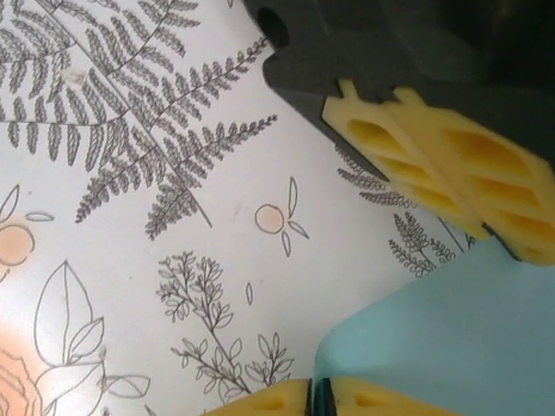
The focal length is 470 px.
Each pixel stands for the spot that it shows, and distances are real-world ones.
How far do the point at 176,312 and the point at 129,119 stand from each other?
0.056 metres

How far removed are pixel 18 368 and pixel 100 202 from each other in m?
0.046

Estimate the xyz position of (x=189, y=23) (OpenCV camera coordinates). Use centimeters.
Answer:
(-2.6, -5.5, 14.4)

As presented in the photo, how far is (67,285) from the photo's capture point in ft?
0.407

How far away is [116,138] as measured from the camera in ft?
0.439

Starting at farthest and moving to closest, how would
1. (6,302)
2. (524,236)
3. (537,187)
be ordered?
1. (6,302)
2. (524,236)
3. (537,187)

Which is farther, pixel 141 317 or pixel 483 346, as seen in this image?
pixel 141 317

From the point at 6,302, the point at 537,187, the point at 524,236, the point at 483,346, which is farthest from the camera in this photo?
the point at 6,302

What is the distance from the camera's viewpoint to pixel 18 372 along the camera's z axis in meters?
0.118

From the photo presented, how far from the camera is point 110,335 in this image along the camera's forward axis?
12.2 cm

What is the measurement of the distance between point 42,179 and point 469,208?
0.109m

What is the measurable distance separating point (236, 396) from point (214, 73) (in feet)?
0.300

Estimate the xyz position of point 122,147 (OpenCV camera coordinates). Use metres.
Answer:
(-0.043, -0.017, 0.133)

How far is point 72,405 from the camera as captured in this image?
0.118 metres

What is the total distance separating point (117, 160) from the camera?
0.132 meters

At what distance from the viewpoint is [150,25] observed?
142mm

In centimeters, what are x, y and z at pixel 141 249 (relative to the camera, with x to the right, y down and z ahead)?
(-3.6, 1.1, 12.8)

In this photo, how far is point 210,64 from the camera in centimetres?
14.1

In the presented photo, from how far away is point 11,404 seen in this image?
11.7cm

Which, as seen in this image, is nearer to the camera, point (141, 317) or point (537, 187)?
point (537, 187)

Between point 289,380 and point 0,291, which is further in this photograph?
point 0,291
